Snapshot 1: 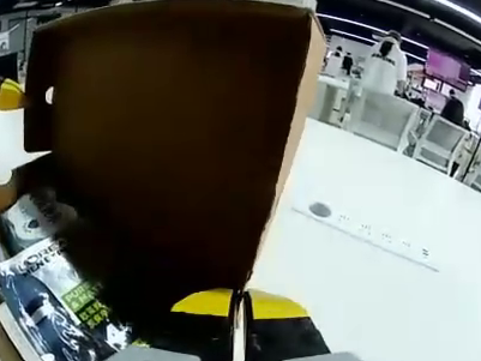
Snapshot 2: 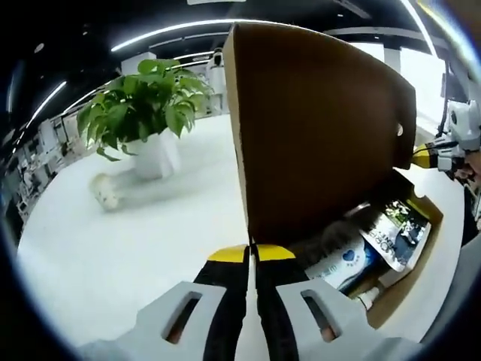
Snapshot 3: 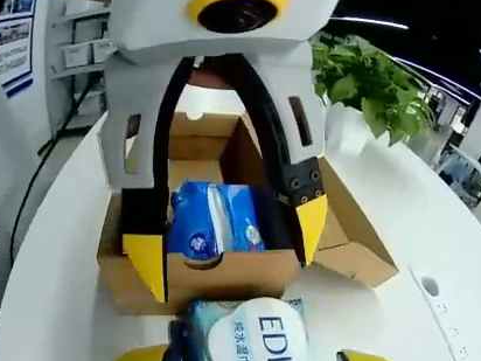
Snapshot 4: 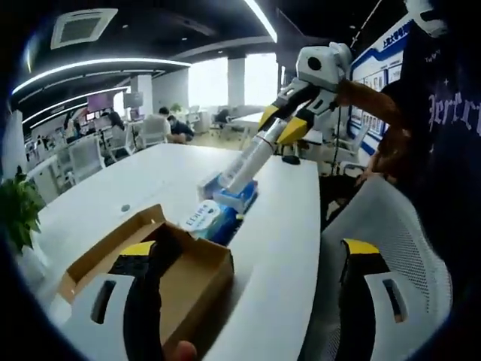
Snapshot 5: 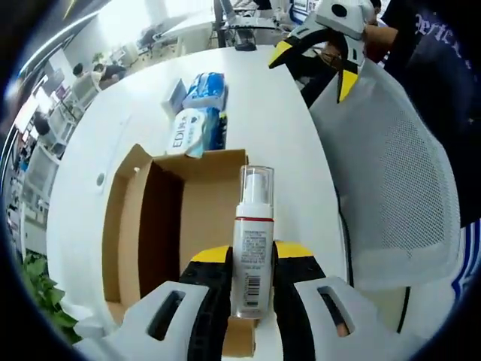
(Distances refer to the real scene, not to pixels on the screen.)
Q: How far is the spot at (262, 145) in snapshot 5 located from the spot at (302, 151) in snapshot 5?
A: 8.5 cm.
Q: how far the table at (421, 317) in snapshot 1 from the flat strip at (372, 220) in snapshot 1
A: 20.7 cm.
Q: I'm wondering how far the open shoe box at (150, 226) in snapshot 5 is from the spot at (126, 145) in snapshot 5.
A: 31.2 cm.
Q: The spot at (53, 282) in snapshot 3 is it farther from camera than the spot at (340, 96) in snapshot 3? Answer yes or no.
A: No.
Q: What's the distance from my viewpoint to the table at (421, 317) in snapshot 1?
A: 23.3 cm.
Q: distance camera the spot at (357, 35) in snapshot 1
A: 508.4 cm.
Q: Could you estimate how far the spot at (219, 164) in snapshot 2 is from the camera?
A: 42.9 cm.
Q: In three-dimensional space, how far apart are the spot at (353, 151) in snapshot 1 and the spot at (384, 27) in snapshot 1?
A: 615.5 cm.
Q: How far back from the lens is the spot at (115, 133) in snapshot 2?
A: 25.8 cm.
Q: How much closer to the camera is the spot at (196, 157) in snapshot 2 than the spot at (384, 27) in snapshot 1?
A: 411.6 cm.
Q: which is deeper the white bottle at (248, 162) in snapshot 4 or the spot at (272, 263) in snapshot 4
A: The spot at (272, 263) in snapshot 4.
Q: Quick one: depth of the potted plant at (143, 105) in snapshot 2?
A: 26.3 cm.
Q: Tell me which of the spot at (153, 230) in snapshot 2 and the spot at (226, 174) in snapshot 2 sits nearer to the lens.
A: The spot at (153, 230) in snapshot 2.
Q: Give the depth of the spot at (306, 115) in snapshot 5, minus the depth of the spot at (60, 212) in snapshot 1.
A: 15.4 cm.
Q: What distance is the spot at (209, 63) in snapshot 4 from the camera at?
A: 451.6 cm.
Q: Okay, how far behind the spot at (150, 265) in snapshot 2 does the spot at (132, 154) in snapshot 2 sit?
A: 10.1 cm.
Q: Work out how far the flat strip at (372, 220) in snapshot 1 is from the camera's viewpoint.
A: 41.0 cm.
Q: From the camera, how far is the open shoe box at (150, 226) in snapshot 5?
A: 19.8 cm.
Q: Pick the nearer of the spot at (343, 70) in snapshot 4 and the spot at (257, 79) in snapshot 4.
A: The spot at (343, 70) in snapshot 4.
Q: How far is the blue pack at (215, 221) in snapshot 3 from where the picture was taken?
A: 22.7 cm.
